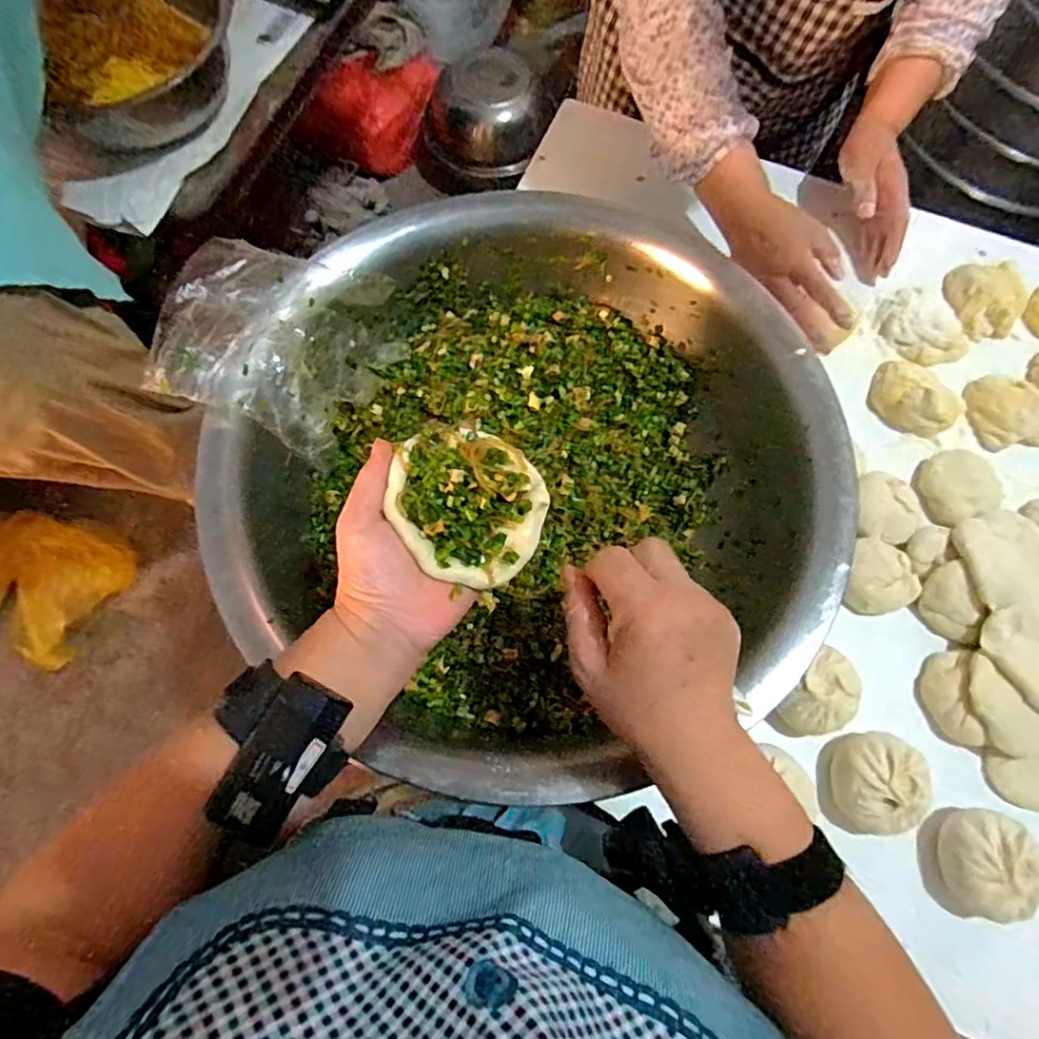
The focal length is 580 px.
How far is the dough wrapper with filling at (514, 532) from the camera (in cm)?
35.5
